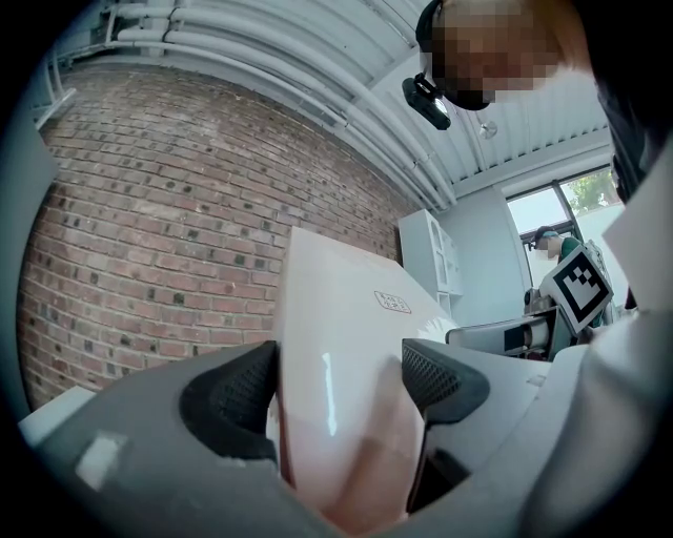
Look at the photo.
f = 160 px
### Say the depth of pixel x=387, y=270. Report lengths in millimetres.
179 mm, roughly.

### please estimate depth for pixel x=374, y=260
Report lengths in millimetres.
187 mm or so.

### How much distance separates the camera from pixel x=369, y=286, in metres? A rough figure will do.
Around 0.14 m.

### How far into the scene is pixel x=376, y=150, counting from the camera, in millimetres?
Pixel x=376, y=150 sits about 1251 mm away.

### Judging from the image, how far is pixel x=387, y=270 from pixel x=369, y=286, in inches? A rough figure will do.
approx 2 in

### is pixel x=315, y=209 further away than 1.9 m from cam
no

